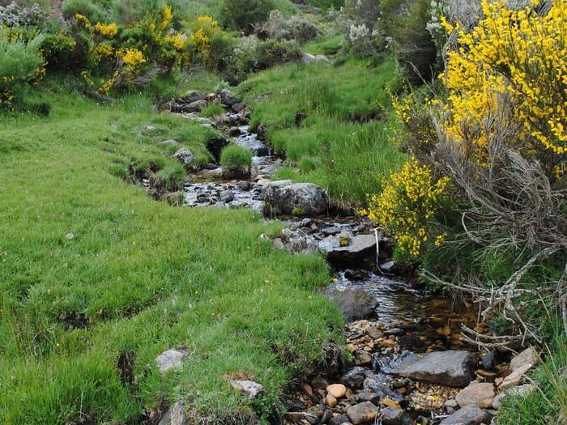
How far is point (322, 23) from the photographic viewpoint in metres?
36.2

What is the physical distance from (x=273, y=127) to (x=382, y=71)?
4822mm

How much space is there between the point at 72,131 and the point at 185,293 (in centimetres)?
894

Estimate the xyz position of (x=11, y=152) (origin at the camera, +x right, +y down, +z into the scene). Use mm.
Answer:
(-6062, -1337, 11000)

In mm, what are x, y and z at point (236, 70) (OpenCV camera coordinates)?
(-2389, -7146, 24859)

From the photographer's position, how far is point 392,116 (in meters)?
12.5

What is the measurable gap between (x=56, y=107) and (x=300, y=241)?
1128 cm

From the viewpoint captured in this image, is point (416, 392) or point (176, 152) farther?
point (176, 152)

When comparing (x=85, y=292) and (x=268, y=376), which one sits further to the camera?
(x=85, y=292)

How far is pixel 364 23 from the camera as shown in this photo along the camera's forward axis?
21.6 meters

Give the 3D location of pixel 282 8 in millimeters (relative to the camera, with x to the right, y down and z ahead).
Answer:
(-89, -14979, 36188)

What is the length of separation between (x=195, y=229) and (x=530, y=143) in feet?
15.7

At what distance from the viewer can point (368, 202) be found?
9.38m

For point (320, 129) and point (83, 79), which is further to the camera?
point (83, 79)

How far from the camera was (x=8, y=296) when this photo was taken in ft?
18.8

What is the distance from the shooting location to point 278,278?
6328 millimetres

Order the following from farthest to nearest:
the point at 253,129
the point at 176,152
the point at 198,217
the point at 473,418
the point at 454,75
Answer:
the point at 253,129
the point at 176,152
the point at 198,217
the point at 454,75
the point at 473,418

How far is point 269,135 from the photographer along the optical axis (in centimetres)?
1506

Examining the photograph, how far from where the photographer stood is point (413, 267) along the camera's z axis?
7.32 metres

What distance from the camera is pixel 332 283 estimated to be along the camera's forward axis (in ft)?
22.7

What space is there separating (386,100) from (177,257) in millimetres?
9711

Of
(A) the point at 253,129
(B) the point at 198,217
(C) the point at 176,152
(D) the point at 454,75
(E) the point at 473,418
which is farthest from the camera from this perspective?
(A) the point at 253,129

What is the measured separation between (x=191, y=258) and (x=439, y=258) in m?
3.36
